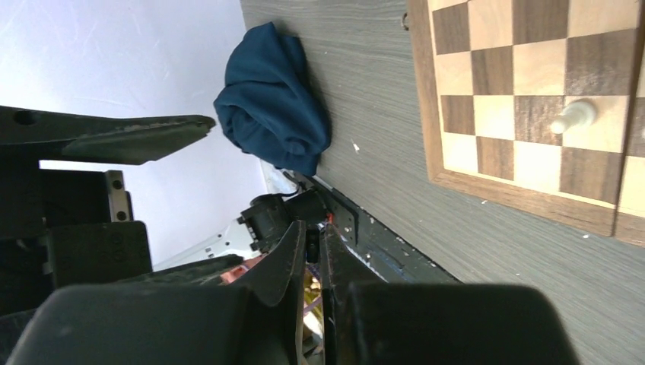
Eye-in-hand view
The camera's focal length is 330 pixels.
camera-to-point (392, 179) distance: 40.1 cm
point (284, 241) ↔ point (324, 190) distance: 46.3 cm
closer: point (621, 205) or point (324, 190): point (621, 205)
